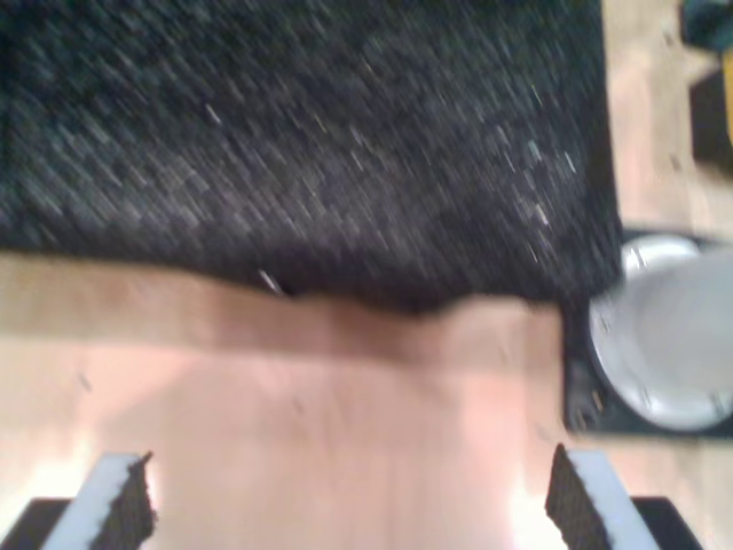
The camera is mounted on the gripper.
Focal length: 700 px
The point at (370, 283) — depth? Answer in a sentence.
Along the camera's viewing axis, the point at (370, 283) is 32.2 cm out.

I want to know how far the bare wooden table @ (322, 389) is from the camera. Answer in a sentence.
Along the camera's viewing axis, the bare wooden table @ (322, 389) is 40.0 cm out.

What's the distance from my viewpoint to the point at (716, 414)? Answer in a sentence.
The camera sees the point at (716, 414) at a depth of 45.2 cm.

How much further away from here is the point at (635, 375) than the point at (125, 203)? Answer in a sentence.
The depth gap between the point at (125, 203) and the farther point at (635, 375) is 13.9 cm.

